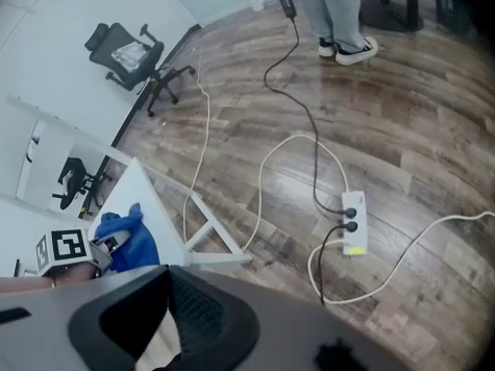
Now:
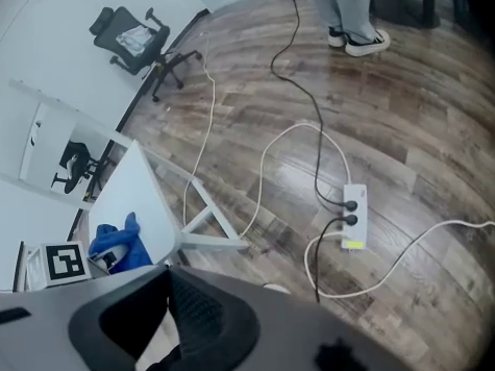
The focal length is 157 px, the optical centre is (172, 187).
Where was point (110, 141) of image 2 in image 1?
[106, 156]
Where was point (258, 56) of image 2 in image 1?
[251, 70]
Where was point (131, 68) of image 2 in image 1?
[127, 83]
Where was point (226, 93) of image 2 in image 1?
[221, 107]
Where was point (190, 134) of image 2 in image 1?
[187, 149]
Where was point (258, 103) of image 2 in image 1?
[253, 116]
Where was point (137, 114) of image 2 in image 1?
[132, 129]
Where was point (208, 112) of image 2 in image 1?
[204, 126]
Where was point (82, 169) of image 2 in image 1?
[78, 184]
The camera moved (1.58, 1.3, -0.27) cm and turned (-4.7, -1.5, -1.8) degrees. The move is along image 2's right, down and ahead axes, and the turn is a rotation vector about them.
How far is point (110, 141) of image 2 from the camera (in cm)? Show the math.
Same point in image 1: (106, 156)
Lens distortion: small
Without the rotation = (106, 156) rotated by (4.7, 1.5, 1.8) degrees = (111, 141)
Parallax in x = 111 − 110 = 1 px, too small to triangulate
Depth ≈ 229.6 cm
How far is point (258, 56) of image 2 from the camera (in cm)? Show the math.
Same point in image 1: (251, 70)
Lens distortion: too large to triangulate
Depth ≈ 77.3 cm
